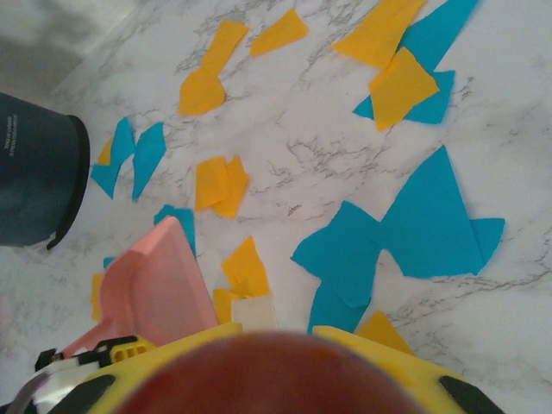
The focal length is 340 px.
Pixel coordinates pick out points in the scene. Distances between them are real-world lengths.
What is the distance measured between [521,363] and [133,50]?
0.565m

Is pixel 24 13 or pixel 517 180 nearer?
pixel 517 180

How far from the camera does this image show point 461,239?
0.695 feet

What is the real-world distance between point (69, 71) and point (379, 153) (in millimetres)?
619

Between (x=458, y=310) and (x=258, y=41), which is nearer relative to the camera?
(x=458, y=310)

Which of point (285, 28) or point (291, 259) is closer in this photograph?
point (291, 259)

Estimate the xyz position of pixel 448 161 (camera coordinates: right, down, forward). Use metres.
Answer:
(0.115, -0.032, 0.224)

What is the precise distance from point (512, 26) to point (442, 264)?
0.524 ft

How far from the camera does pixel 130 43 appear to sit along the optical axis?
0.506m

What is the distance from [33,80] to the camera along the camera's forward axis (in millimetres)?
618

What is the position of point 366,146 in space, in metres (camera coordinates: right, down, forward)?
(0.069, -0.049, 0.261)

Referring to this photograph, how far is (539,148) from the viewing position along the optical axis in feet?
0.648

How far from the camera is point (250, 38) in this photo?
35.6cm

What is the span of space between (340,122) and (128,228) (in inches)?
11.59

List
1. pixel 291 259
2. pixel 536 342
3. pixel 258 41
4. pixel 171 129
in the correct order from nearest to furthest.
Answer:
pixel 536 342 < pixel 291 259 < pixel 258 41 < pixel 171 129

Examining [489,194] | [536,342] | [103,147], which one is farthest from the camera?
[103,147]

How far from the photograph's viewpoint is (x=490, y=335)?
19.6 cm

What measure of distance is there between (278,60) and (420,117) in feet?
0.510

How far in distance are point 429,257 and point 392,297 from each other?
0.037 m

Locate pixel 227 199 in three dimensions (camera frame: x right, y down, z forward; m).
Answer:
(-0.048, -0.010, 0.334)

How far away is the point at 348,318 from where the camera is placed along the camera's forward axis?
9.62 inches

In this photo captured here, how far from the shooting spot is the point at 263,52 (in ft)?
1.121

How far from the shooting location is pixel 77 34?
0.545 metres
